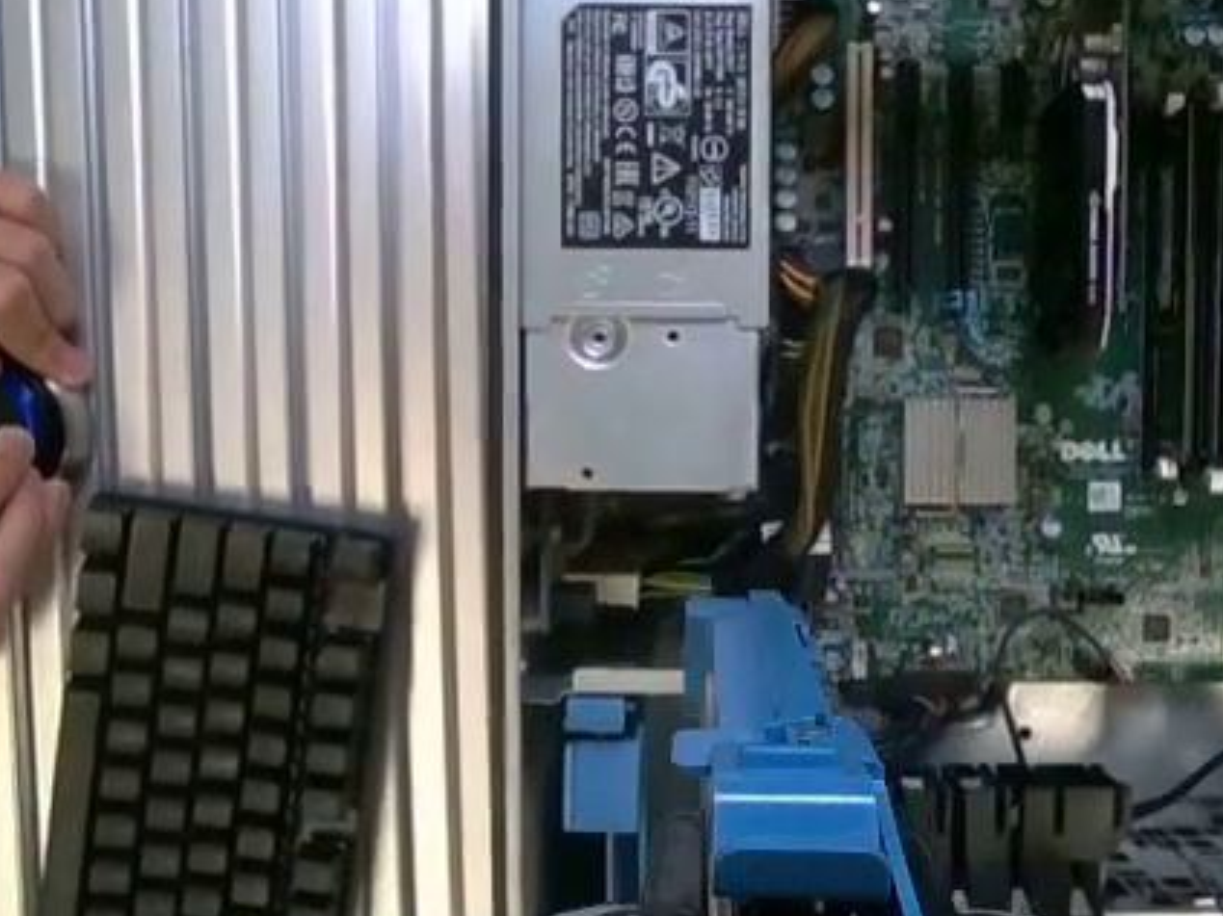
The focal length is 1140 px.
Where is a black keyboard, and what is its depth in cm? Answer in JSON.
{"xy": [226, 642], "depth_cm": 45.0}
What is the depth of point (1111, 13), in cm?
38.3
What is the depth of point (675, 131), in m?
0.303
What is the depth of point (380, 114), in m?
0.470
